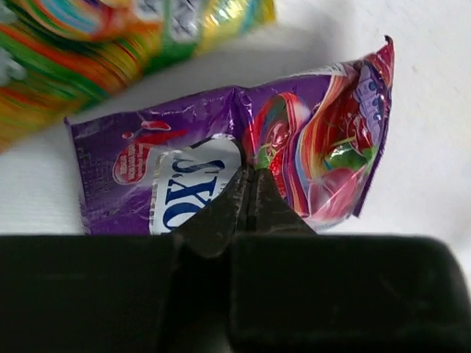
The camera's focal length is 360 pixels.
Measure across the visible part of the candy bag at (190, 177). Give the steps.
Physical span ~ 13.8 cm
Edges: (81, 208), (387, 124)
Span in the image = sqrt((387 - 81)**2 + (208 - 124)**2) = 317 px
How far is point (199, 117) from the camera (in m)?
0.135
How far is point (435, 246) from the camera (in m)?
0.034
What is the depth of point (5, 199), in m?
0.143
